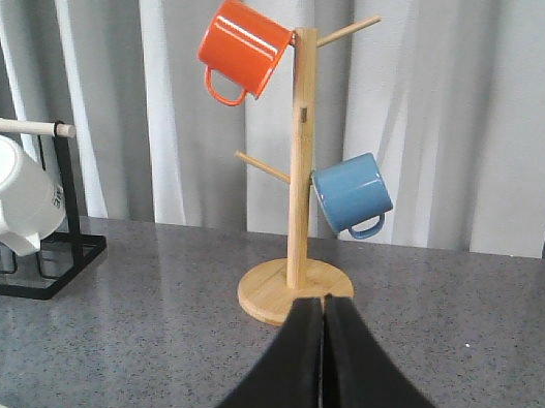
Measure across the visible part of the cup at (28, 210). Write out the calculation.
Real size ≈ 10.0 cm
Edges: (28, 155), (28, 253)
Apparent size = 253 - 155 = 98 px
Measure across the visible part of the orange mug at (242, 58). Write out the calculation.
Real size ≈ 6.7 cm
Edges: (204, 37), (270, 74)
Apparent size = √((270 - 204)² + (74 - 37)²) = 76 px
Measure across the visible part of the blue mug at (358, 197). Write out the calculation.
Real size ≈ 6.8 cm
Edges: (322, 211), (385, 187)
Apparent size = √((385 - 322)² + (211 - 187)²) = 67 px
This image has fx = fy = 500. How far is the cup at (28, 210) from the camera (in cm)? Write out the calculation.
Depth = focal length × real size / apparent size = 500 × 10.0 / 98 = 51.0 cm
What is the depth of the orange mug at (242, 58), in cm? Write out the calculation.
Depth = focal length × real size / apparent size = 500 × 6.7 / 76 = 44.1 cm
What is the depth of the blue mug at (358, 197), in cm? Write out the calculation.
Depth = focal length × real size / apparent size = 500 × 6.8 / 67 = 50.7 cm
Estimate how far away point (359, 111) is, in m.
0.64
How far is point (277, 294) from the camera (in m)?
0.56
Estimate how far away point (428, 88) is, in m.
0.62
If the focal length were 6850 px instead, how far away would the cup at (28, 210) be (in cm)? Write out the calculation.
Depth = focal length × real size / apparent size = 6850 × 10.0 / 98 = 699.0 cm
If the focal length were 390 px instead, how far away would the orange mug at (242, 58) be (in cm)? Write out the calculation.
Depth = focal length × real size / apparent size = 390 × 6.7 / 76 = 34.4 cm
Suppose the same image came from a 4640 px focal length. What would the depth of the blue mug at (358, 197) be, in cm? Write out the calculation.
Depth = focal length × real size / apparent size = 4640 × 6.8 / 67 = 470.9 cm
